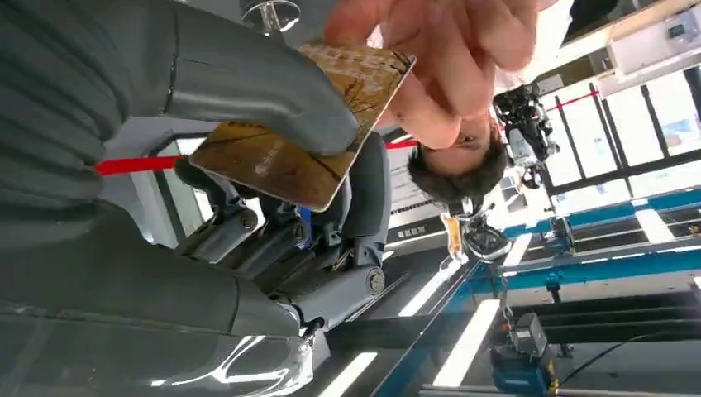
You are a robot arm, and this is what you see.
> depth from camera for the spot at pixel 475,228
In m, please. Round it. Number only.
2.0
> Please tell me the depth of the spot at pixel 457,244 as seen from the camera. In m, please. Round it. Number only.
2.1
> What's the depth of the spot at pixel 166,125 in this frame? In m, please. Round it. Number only.
3.1
> how far is it the spot at pixel 457,244 to the spot at pixel 166,125
In m, please. Round it. Number only.
2.6
